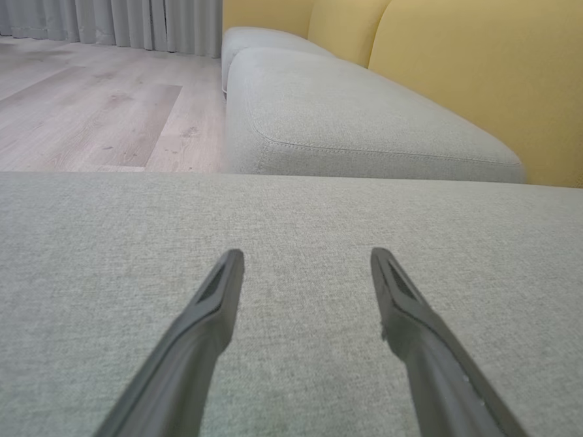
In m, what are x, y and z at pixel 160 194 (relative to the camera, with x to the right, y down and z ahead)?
(-0.096, -0.018, 0.239)

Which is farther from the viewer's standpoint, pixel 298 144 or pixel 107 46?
pixel 107 46

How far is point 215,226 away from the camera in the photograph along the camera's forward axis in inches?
7.89

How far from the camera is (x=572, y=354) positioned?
13.8 centimetres

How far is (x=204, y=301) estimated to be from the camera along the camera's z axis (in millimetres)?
82

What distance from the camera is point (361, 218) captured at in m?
0.23

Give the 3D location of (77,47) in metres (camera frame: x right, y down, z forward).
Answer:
(-1.754, -1.402, 2.685)

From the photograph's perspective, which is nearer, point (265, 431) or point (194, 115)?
point (265, 431)

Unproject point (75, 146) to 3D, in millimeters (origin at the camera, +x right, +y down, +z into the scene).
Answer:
(-744, -249, 1127)

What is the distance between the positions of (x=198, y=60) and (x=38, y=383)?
3281 mm

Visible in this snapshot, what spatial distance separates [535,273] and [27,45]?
11.456ft

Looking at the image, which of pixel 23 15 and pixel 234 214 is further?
pixel 23 15

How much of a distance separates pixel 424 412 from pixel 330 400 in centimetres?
5.4

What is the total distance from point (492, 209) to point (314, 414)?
25.4 cm

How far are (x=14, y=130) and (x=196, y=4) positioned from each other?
2.43 m

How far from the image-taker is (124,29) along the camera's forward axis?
116.29 inches

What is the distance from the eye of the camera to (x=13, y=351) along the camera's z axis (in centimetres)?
11.5

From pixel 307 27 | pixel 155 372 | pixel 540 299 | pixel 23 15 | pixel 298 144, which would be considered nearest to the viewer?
pixel 155 372

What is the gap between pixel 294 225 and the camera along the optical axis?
0.21 metres

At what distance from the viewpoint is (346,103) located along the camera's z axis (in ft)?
2.02

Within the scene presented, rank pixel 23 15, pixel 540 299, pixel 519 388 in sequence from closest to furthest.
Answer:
pixel 519 388 < pixel 540 299 < pixel 23 15

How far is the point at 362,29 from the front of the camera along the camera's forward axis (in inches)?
58.18

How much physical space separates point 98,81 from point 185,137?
0.97 metres
